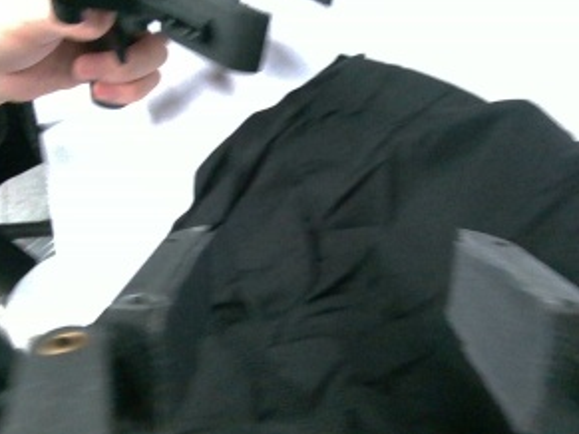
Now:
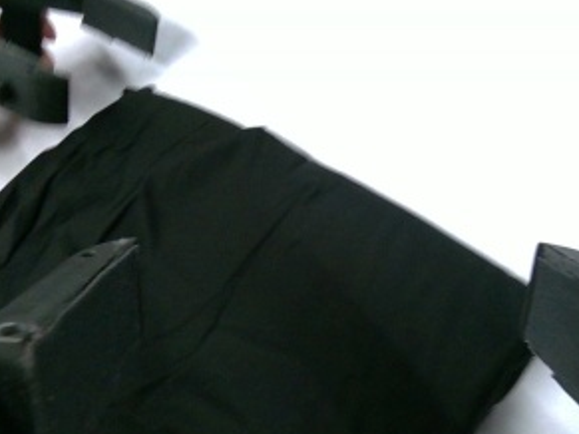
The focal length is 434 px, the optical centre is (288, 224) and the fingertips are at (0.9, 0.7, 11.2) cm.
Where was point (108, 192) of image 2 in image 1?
[339, 158]
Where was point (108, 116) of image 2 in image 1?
[331, 79]
